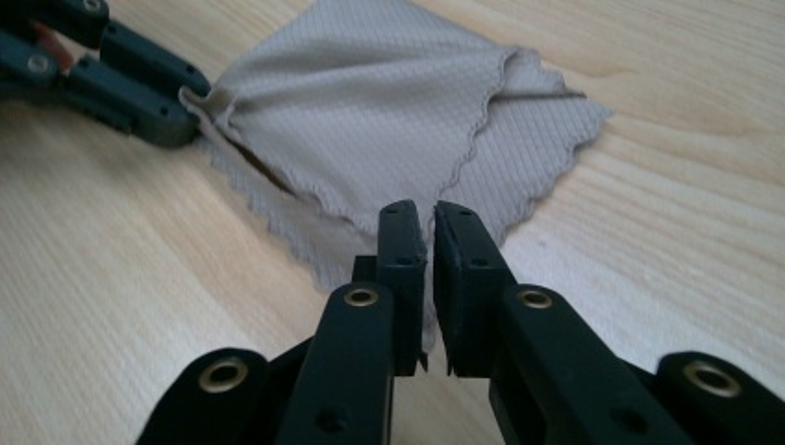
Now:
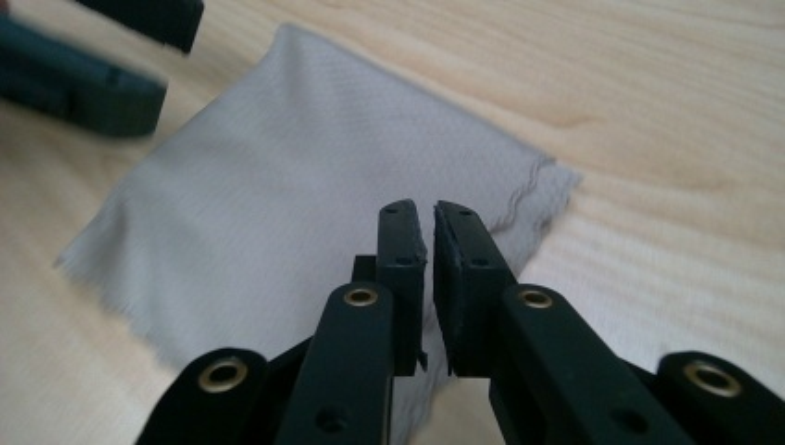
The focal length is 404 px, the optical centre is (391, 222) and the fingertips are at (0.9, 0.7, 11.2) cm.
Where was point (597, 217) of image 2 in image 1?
[622, 155]
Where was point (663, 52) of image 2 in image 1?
[701, 12]
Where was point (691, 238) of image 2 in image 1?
[713, 175]
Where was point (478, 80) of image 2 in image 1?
[517, 34]
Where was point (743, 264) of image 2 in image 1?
[762, 200]
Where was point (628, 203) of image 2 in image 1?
[654, 144]
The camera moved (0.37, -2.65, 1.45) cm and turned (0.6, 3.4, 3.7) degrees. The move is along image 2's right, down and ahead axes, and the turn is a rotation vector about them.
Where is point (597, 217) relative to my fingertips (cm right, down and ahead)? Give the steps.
Same point in image 1: (622, 155)
Lens distortion: small
With the camera's turn undone = (622, 155) rotated by (-0.6, -3.4, -3.7) degrees = (586, 148)
Parallax in y = 148 − 217 = -69 px
Pixels from centre = 148 − 222 = -74 px
Depth = (focal length × move down − pixels from centre × move ahead) ÷ parallax = (404 × (-2.65) − (-74) × 1.45) ÷ (-69) = (-1070.6 − (-107.3)) ÷ (-69) = -963.3 ÷ (-69) = 14.0 cm
Right of the camera = (x − centre x) × depth ÷ focal length = (597 − 391) × 14.0 ÷ 404 = 7.1 cm
Down from the camera = (y − centre y) × depth ÷ focal length = (217 − 222) × 14.0 ÷ 404 = -0.2 cm
Offset = (right, down, depth) − fingertips = (7.1, -0.2, 14.0) − (0.9, 0.7, 11.2) = (6.2, -0.9, 2.8) cm
Would the fingertips close on that exact spot? no
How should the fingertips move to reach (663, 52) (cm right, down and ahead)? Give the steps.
Same point in image 1: (701, 12)
Lens distortion: small
With the camera's turn undone = (701, 12) rotated by (-0.6, -3.4, -3.7) degrees = (650, 8)
Parallax in y = 8 − 52 = -44 px
Pixels from centre = 8 − 222 = -214 px
Depth = (focal length × move down − pixels from centre × move ahead) ÷ parallax = (404 × (-2.65) − (-214) × 1.45) ÷ (-44) = (-1070.6 − (-310.3)) ÷ (-44) = -760.3 ÷ (-44) = 17.3 cm
Right of the camera ≈ 11.8 cm
Down from the camera ≈ -7.3 cm
Offset = (right, down, depth) − fingertips = (11.8, -7.3, 17.3) − (0.9, 0.7, 11.2) = (10.9, -8.0, 6.1) cm
Would the fingertips close on that exact spot? no
